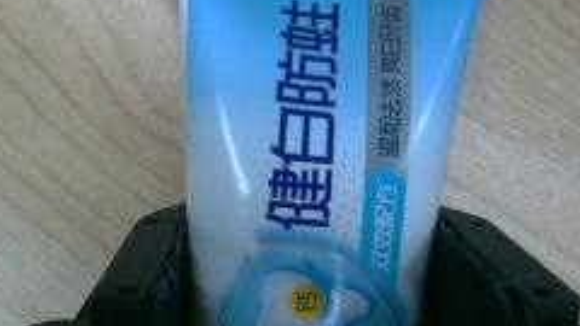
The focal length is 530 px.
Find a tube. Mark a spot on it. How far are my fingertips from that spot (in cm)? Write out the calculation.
Where the fingertips would meet: at (304, 242), depth ≈ 11.2 cm
Tube: at (320, 165), depth ≈ 7.5 cm
Ahead = object depth − fingertip depth = 7.5 − 11.2 = -3.7 cm
Right of the fingertips ≈ -0.1 cm
Down from the fingertips ≈ -1.3 cm
Distance = √(ahead² + right² + down²) = √((-3.7)² + (-0.1)² + (-1.3)²) = 3.9 cm
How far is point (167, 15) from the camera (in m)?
0.106
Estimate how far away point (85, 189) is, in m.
0.110
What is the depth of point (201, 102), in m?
0.079
